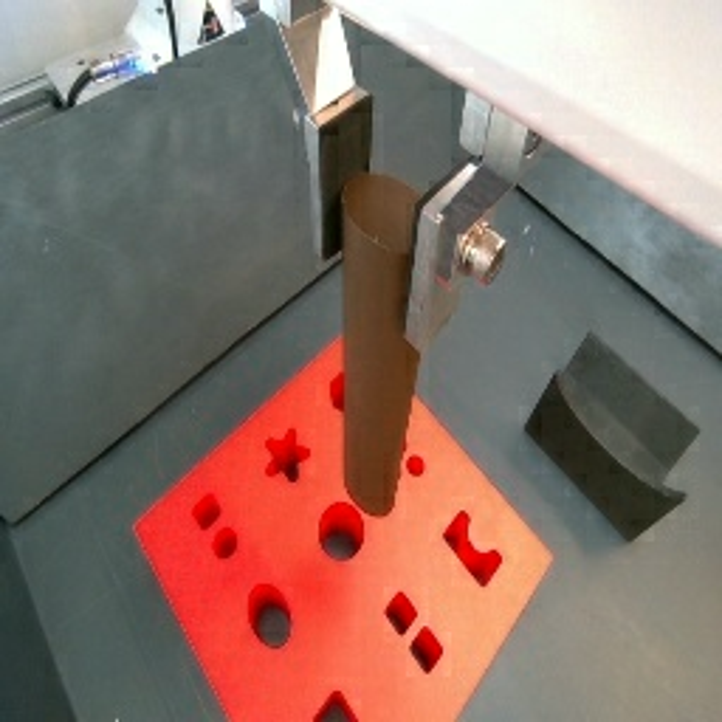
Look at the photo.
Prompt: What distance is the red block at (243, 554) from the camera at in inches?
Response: 13.0

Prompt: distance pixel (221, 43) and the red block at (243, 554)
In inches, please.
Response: 14.3

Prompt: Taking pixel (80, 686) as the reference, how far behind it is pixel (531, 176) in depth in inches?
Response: 10.7

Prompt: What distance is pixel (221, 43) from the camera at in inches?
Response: 17.0

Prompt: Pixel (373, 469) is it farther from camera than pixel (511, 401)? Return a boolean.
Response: false

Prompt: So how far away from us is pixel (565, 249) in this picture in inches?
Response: 22.5

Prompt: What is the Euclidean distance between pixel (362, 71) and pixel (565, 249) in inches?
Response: 12.2

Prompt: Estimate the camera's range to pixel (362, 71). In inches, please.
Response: 19.3

